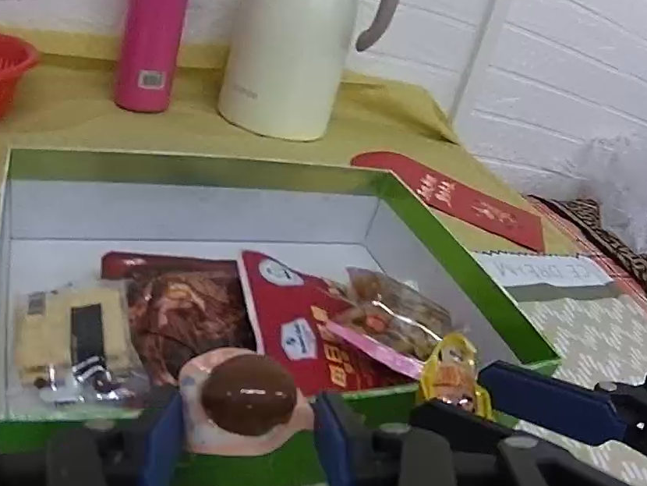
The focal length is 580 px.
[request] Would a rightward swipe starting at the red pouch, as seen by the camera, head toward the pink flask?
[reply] no
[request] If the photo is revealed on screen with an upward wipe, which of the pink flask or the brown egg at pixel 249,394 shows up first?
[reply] the brown egg
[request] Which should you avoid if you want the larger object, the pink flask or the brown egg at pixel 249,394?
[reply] the brown egg
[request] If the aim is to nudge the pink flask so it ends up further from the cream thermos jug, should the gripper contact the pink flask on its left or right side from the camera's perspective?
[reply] right
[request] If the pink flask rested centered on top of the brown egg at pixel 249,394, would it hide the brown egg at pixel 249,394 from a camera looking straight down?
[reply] yes
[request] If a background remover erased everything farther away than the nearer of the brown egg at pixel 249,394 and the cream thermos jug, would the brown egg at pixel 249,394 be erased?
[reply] no
